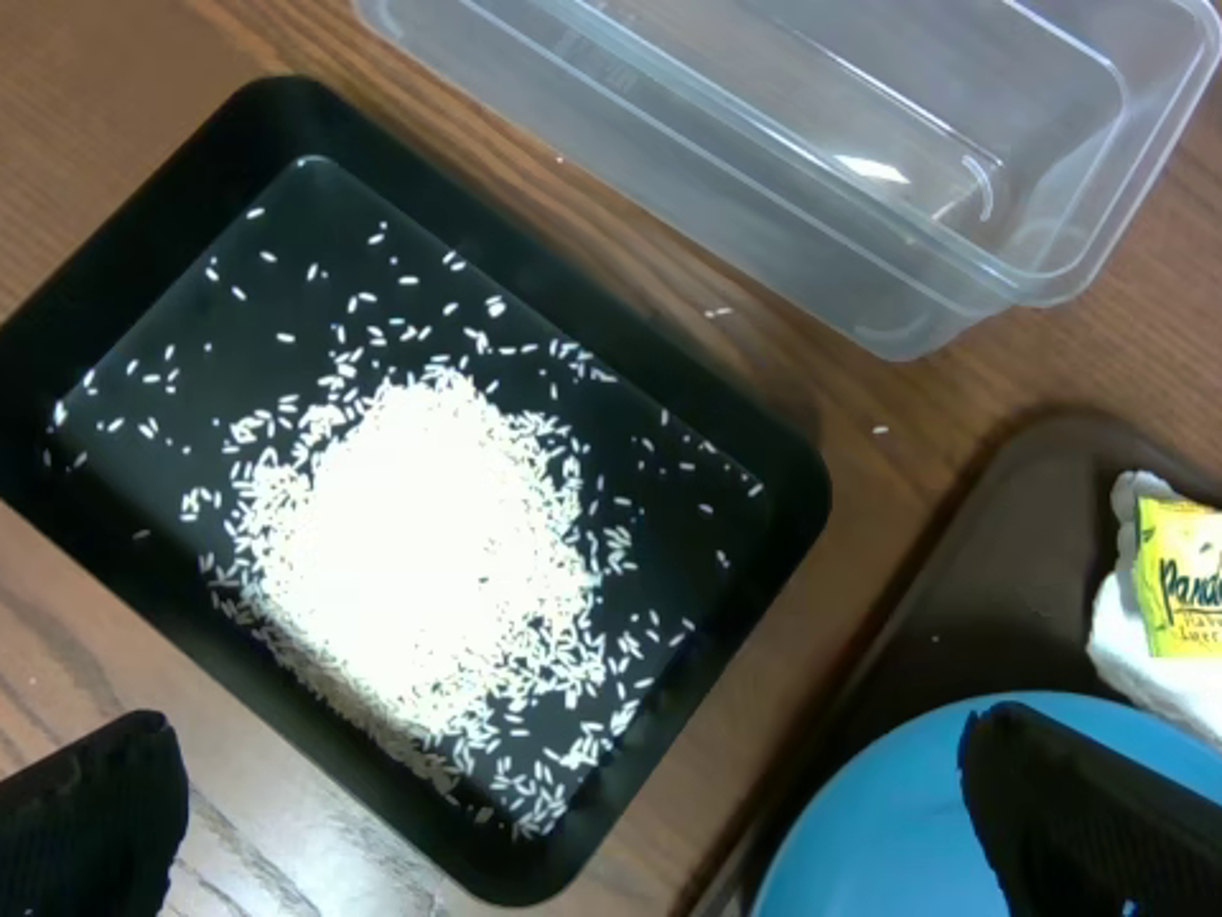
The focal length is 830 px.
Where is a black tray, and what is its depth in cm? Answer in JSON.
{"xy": [288, 179], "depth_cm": 34.4}
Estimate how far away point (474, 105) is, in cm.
36.0
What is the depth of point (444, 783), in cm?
29.8
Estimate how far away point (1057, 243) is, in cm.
28.8
